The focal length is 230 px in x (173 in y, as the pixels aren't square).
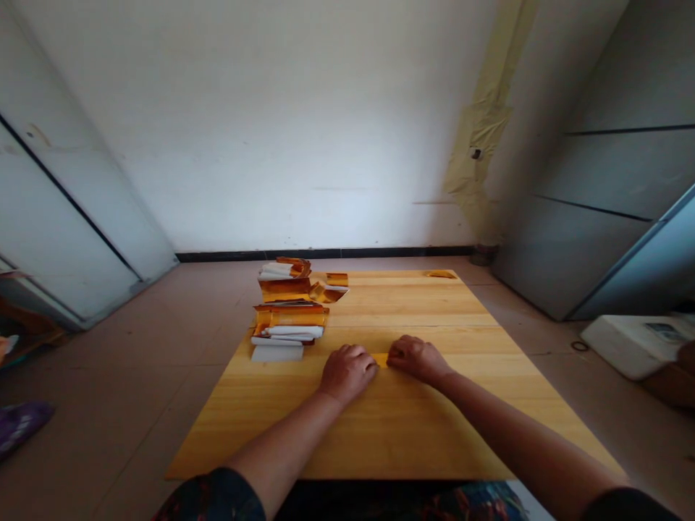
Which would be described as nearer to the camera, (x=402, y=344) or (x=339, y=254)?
(x=402, y=344)

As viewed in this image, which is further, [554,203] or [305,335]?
[554,203]

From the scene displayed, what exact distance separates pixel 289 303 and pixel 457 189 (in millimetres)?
1509

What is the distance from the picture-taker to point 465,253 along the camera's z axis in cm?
182.3

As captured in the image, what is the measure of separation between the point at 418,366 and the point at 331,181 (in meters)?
1.49

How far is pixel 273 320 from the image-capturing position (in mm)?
556

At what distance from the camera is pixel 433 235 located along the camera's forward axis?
71.68 inches

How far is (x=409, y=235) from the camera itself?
5.917ft

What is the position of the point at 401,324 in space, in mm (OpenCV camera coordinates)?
(128, 204, 546)

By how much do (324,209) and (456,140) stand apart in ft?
3.26

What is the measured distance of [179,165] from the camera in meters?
1.48

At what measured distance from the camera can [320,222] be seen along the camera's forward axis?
174.3 cm

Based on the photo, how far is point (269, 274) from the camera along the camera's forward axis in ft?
2.14

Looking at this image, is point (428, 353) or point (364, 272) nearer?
point (428, 353)

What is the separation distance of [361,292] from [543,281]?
115.8cm

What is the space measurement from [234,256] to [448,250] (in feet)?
5.95

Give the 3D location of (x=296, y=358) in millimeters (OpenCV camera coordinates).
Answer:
(-104, 266, 474)

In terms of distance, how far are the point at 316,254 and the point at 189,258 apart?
107.9 centimetres

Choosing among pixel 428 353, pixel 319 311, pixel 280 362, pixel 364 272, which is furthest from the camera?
pixel 364 272

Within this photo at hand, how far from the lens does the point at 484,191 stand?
4.848 ft

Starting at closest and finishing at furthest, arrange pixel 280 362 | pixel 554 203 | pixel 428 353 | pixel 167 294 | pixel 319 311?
1. pixel 428 353
2. pixel 280 362
3. pixel 319 311
4. pixel 554 203
5. pixel 167 294

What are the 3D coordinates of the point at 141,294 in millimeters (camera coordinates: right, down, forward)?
(-1407, 303, 1580)

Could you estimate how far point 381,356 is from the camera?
472mm
